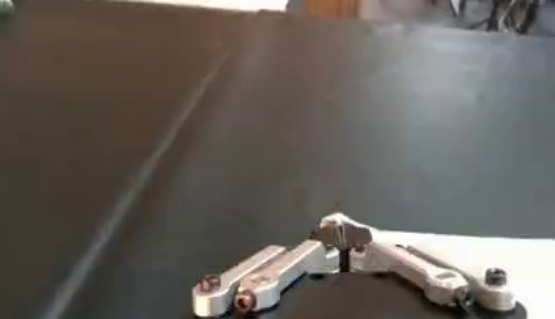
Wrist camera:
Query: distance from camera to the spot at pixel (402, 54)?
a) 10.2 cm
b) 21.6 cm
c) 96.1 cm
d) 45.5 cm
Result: d)
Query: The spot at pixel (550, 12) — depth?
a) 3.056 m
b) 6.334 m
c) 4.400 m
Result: a)
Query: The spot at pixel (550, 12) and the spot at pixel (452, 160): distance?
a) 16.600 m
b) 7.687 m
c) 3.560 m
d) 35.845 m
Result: c)
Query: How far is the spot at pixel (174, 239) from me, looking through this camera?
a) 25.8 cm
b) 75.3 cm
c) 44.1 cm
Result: a)
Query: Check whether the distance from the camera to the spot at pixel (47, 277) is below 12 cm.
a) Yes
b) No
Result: b)
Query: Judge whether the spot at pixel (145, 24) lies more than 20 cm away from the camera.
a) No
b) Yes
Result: b)
